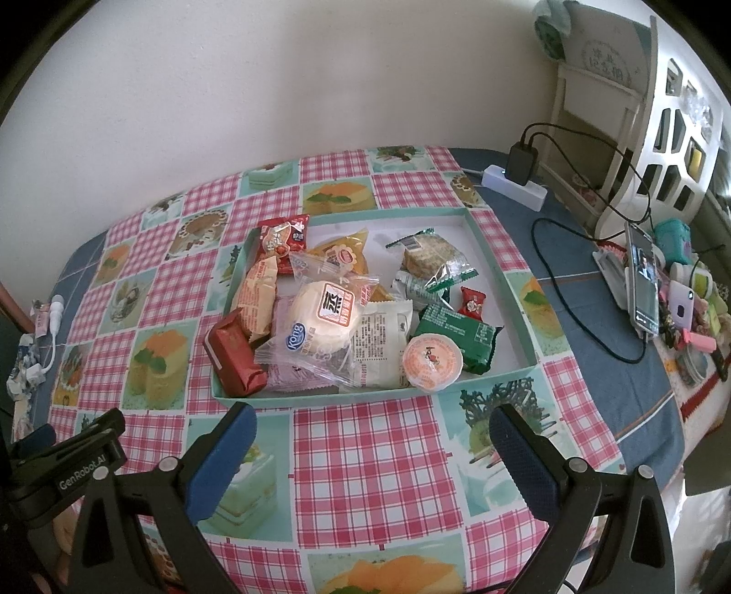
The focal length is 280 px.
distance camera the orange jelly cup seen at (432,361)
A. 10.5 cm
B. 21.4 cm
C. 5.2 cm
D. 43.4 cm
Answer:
B. 21.4 cm
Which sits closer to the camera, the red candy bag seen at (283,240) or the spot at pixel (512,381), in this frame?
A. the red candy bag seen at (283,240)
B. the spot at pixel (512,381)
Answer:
B. the spot at pixel (512,381)
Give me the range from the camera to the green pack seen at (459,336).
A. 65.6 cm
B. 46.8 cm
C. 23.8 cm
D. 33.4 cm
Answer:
C. 23.8 cm
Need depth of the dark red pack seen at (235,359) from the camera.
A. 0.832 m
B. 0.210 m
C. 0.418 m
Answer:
B. 0.210 m
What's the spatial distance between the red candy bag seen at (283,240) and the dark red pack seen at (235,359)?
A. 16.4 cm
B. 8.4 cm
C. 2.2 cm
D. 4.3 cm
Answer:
A. 16.4 cm
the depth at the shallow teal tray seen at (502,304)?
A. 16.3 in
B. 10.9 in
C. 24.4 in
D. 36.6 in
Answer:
B. 10.9 in
